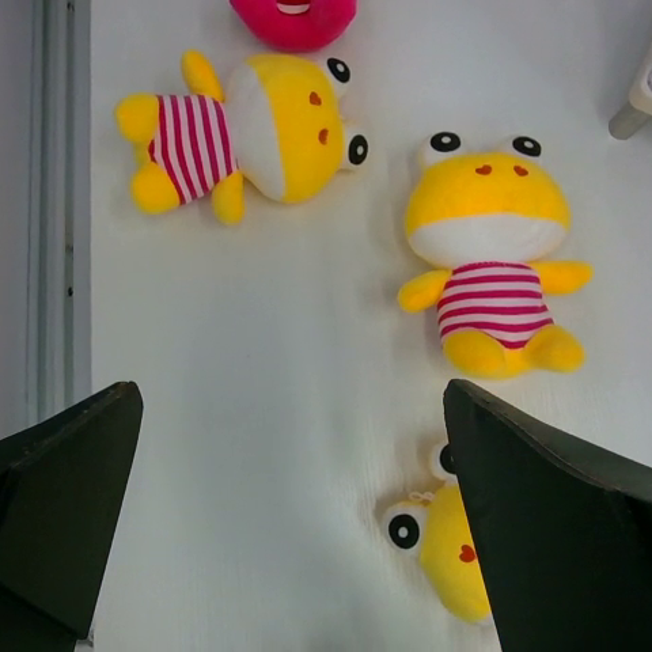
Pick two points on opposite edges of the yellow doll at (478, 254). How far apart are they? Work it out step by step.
Real size ≈ 12.9 cm
Edge pixels: (413, 248), (586, 264)
Size in pixels = √((586 - 413)² + (264 - 248)²) = 174 px
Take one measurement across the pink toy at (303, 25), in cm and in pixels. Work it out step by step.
Real size ≈ 8.9 cm
Edge pixels: (247, 25), (348, 25)
Size in pixels = 348 - 247 = 101 px
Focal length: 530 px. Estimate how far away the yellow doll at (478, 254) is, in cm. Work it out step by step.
Depth = focal length · real size / size in pixels = 530 · 12.9 / 174 = 39.3 cm
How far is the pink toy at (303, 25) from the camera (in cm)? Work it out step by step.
Depth = focal length · real size / size in pixels = 530 · 8.9 / 101 = 46.7 cm
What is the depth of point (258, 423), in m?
0.442
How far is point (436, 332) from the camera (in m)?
0.450
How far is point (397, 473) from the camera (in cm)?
43.0
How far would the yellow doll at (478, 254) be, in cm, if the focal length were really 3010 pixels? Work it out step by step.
Depth = focal length · real size / size in pixels = 3010 · 12.9 / 174 = 223.2 cm
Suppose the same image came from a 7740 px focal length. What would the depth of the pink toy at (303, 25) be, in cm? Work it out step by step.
Depth = focal length · real size / size in pixels = 7740 · 8.9 / 101 = 682.0 cm
